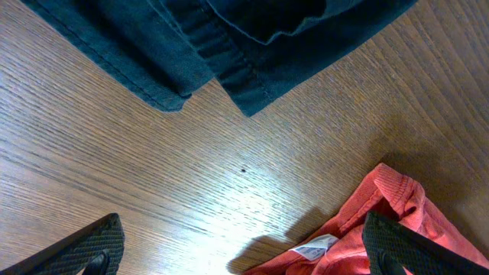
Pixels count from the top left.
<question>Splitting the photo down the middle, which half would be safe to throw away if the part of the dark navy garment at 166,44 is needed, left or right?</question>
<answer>right</answer>
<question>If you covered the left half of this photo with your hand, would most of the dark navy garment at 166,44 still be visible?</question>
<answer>no</answer>
